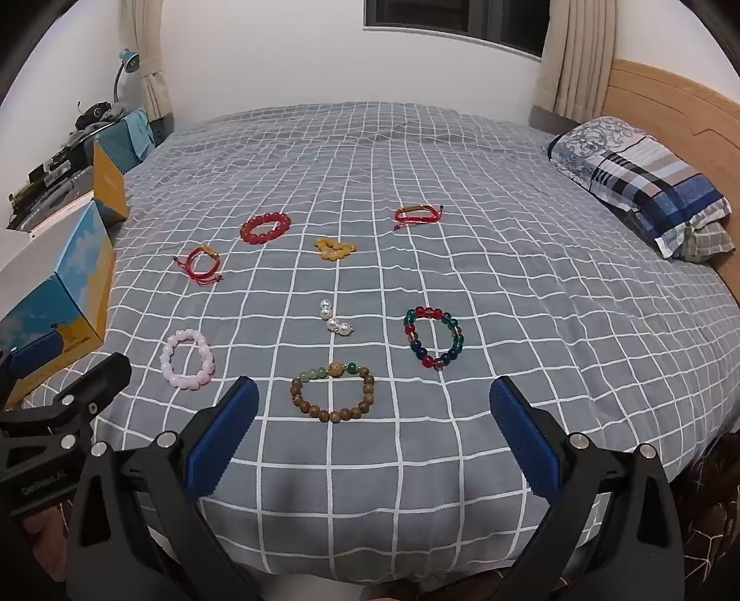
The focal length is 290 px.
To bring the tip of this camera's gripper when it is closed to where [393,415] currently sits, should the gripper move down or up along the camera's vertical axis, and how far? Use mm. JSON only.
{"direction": "down", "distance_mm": 50}

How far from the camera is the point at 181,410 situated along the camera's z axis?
0.190 m

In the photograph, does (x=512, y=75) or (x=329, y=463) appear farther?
(x=512, y=75)

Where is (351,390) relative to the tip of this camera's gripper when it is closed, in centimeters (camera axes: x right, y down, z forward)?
(-2.2, 3.4, 8.6)

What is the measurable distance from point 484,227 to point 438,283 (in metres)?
0.166

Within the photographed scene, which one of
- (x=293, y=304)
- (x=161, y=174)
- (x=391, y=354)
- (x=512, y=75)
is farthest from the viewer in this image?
(x=512, y=75)

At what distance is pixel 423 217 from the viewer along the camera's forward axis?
1.333ft

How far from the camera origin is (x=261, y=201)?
459 millimetres

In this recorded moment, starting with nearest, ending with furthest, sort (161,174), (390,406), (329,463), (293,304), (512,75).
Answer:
(329,463) < (390,406) < (293,304) < (161,174) < (512,75)

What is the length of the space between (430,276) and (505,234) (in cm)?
17.0

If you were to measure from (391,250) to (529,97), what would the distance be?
1.232 metres

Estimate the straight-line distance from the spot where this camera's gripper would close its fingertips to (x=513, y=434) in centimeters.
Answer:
6.5

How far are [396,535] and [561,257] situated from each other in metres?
0.407

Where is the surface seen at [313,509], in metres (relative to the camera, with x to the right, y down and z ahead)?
(-0.043, 0.138, 0.149)

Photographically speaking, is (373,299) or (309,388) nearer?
(309,388)

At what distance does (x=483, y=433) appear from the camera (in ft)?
0.645

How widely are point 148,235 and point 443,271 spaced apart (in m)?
0.503

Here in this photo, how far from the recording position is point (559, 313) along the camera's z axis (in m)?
0.293

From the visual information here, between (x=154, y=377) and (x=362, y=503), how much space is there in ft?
0.736

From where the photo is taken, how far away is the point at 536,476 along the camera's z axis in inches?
2.56

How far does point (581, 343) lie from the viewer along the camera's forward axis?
0.263 m

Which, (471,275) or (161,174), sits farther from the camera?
(161,174)

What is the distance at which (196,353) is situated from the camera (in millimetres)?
238

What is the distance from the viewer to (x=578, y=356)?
25.3 cm

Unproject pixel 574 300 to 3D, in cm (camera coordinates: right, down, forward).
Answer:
(25.5, -0.1, 30.7)

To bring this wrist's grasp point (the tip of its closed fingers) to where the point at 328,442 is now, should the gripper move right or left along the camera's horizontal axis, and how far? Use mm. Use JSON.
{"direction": "left", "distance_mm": 36}

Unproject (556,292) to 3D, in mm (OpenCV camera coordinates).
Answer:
(229, -12, 316)
